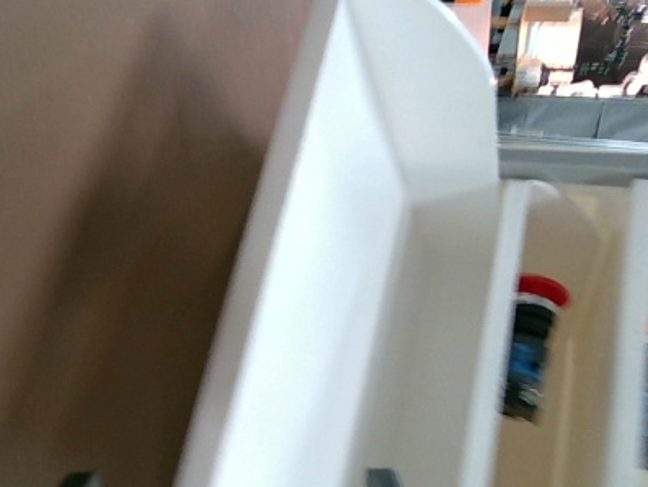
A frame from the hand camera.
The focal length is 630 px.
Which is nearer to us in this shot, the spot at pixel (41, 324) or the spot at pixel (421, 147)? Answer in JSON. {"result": "spot at pixel (41, 324)"}
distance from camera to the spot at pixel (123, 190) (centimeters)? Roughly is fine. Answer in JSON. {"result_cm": 27}
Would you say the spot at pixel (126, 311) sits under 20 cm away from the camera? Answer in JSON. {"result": false}
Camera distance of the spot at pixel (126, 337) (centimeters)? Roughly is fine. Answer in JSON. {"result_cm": 28}
